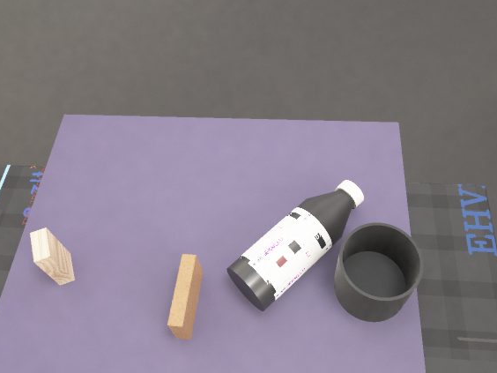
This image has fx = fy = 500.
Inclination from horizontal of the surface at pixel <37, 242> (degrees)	0°
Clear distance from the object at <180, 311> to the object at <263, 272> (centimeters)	3 cm
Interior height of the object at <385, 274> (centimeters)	6 cm
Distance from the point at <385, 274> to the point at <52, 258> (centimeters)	33 cm
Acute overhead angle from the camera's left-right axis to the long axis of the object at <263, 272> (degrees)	42°
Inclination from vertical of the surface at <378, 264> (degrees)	90°
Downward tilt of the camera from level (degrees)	59°
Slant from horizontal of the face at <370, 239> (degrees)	90°
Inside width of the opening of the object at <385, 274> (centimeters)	7 cm
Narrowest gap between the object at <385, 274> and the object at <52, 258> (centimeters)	27 cm
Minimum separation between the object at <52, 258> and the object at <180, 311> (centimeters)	12 cm
